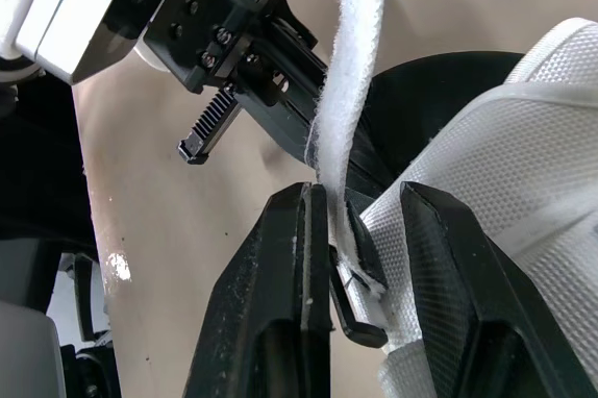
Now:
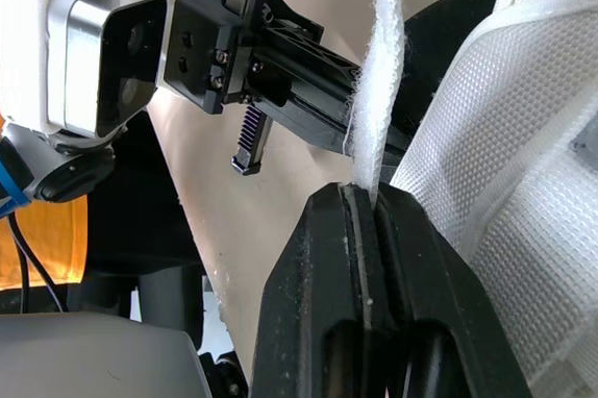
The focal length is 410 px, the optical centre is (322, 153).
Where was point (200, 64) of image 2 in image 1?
[197, 36]
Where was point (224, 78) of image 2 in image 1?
[218, 59]
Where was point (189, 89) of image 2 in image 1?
[174, 59]
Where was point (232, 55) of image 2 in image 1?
[236, 39]
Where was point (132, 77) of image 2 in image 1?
[125, 27]
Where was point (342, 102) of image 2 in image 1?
hidden
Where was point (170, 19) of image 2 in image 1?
out of view
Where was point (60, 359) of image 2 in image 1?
out of view
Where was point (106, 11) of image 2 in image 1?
out of view
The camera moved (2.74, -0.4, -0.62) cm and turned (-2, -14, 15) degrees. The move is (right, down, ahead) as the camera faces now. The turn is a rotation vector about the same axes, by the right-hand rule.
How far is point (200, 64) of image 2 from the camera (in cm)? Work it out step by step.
In image 1: (197, 36)
Lens distortion: small
Without the rotation = (197, 36) rotated by (2, 14, -15) degrees = (273, 49)
Disparity in x = 273 - 200 = 73 px
Pixels from centre = 273 - 322 = -49 px
Depth = (focal length · move right - pixels from centre · move ahead) / disparity = (410 · 2.74 - (-49) · (-0.62)) / 73 = (1123.4 - 30.38) / 73 = 1093.02 / 73 = 15.0 cm
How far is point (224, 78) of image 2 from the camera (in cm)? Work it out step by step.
In image 1: (218, 59)
Lens distortion: small
Without the rotation = (218, 59) rotated by (2, 14, -15) degrees = (297, 64)
Disparity in x = 297 - 224 = 73 px
Pixels from centre = 297 - 322 = -25 px
Depth = (focal length · move right - pixels from centre · move ahead) / disparity = (410 · 2.74 - (-25) · (-0.62)) / 73 = (1123.4 - 15.5) / 73 = 1107.9 / 73 = 15.2 cm
